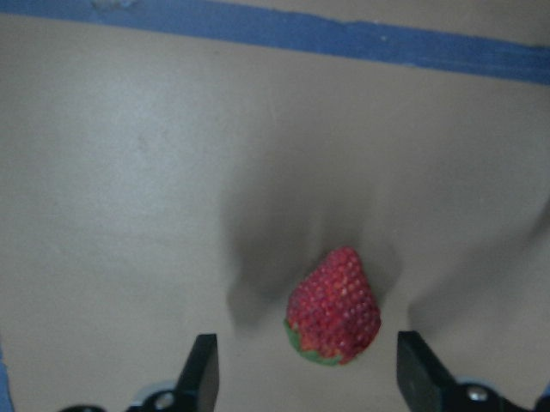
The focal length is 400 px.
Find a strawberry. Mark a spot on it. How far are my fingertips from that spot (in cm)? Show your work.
Where the fingertips would meet: at (306, 350), depth ≈ 16.0 cm
Strawberry: at (333, 322), depth ≈ 12.6 cm
Forward = object depth - fingertip depth = 12.6 - 16.0 = -3.4 cm
Right of the fingertips ≈ 0.6 cm
Down from the fingertips ≈ -2.2 cm
Distance = √(forward² + right² + down²) = √((-3.4)² + 0.6² + (-2.2)²) = 4.1 cm
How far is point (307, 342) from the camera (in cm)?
12.8
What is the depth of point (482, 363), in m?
0.162
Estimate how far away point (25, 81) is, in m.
0.121
